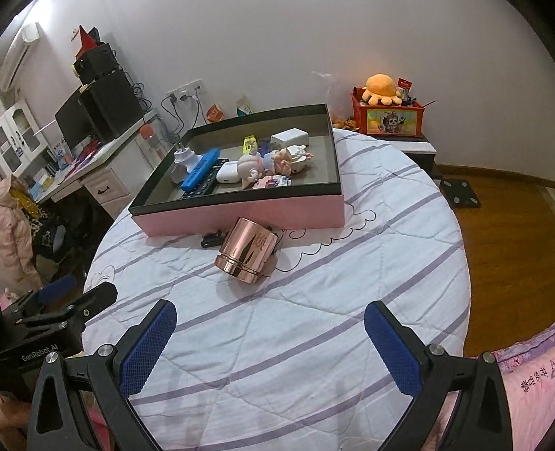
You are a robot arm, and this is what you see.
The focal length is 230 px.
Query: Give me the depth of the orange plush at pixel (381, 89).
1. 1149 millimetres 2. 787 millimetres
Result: 2.
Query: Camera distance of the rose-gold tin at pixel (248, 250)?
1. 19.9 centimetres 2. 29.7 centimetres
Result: 1.
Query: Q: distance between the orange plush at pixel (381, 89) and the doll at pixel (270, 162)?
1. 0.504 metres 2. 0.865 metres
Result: 2.
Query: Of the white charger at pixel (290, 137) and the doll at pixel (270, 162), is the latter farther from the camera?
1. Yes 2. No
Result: 2.
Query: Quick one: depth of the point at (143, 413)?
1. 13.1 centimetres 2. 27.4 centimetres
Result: 1.
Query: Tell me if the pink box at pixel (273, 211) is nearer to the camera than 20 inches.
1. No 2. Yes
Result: 2.
